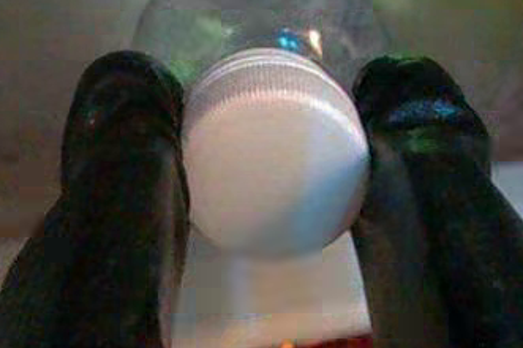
the white cap_width: 24 mm
camera-to-white cap distance: 82 mm
